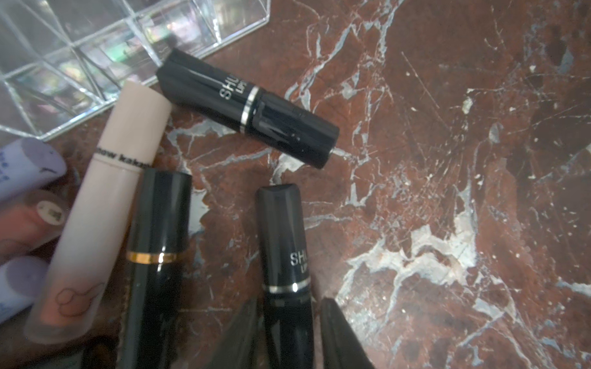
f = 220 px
Prompt: Where along the depth axis is the pink tube at pixel (113, 201), counting from the camera?
Response: 3.1 in

Prompt: Which one's further back, the silver-banded tube at pixel (247, 108) or the spot at pixel (342, 204)?
Response: The spot at pixel (342, 204)

Prompt: Work out which of the spot at pixel (327, 209) and the spot at pixel (246, 334) is closer to the camera.
Response: The spot at pixel (246, 334)

